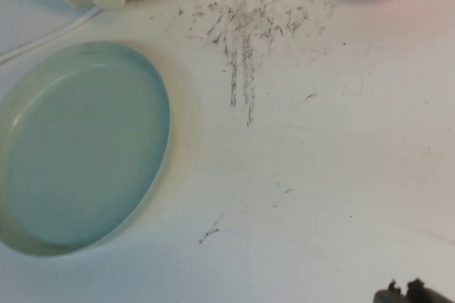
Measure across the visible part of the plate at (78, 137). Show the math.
True size ≈ 18.4 cm
Edges: (22, 252), (125, 46)
Size in the image = √((125 - 22)² + (252 - 46)²) = 230 px
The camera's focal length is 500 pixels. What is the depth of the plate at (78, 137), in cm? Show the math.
Depth = focal length · true size / size in the image = 500 · 18.4 / 230 = 40.0 cm
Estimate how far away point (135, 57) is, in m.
0.403
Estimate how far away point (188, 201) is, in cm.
35.9
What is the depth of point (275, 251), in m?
0.321
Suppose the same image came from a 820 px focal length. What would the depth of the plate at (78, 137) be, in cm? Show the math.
Depth = focal length · true size / size in the image = 820 · 18.4 / 230 = 65.6 cm
